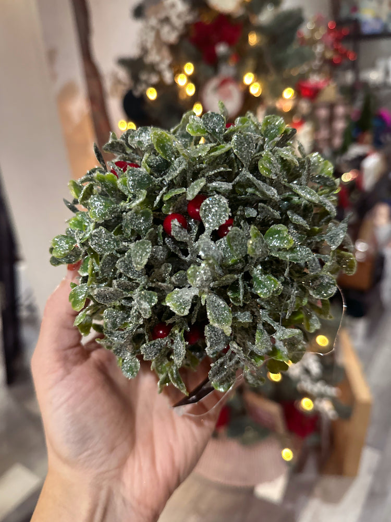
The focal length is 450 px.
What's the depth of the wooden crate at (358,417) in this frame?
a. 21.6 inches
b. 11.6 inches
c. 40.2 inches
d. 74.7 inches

a. 21.6 inches

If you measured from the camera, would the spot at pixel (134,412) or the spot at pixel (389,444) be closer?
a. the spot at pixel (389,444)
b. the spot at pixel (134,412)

b. the spot at pixel (134,412)

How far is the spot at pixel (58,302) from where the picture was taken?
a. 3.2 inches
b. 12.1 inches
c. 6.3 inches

b. 12.1 inches

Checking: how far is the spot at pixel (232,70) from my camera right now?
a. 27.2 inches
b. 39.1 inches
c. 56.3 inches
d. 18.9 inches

d. 18.9 inches

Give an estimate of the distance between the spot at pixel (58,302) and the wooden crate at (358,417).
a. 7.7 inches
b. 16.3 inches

b. 16.3 inches

